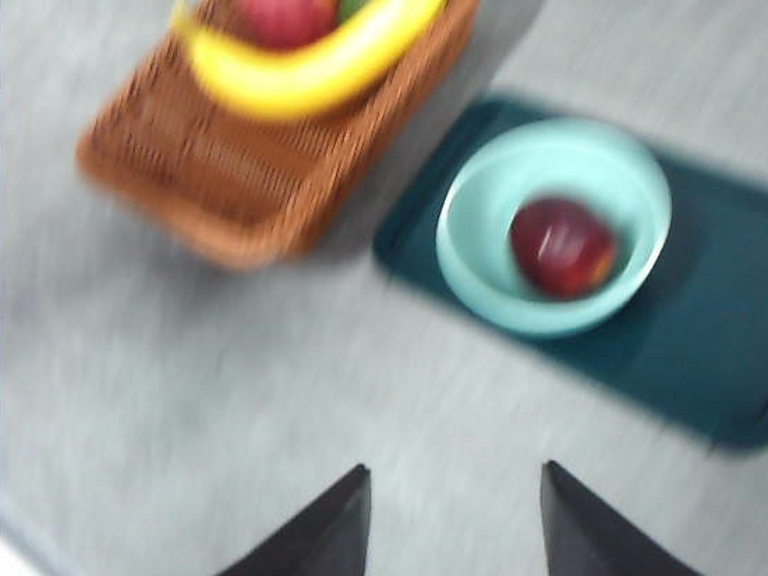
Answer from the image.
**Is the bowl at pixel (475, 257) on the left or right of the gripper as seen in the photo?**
Right, no doubt.

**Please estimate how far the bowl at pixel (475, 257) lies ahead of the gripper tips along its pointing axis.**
About 25.1 cm.

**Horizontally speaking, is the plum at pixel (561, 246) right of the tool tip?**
Yes.

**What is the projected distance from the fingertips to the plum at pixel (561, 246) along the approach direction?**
22.7 cm along the approach axis.

